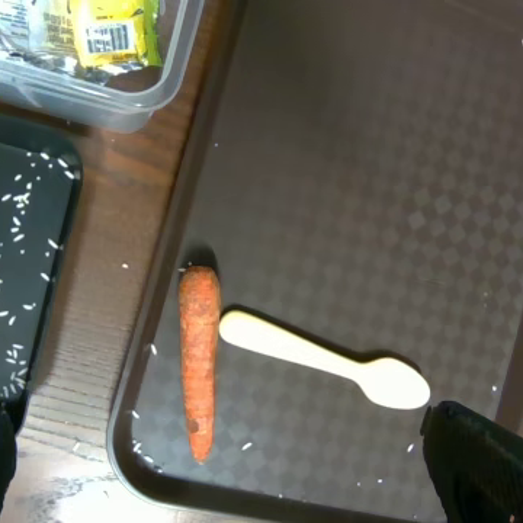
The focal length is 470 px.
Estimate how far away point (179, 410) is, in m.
0.32
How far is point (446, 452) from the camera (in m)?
0.08
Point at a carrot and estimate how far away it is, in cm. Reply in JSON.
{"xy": [201, 302], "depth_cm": 29.0}
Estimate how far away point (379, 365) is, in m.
0.34
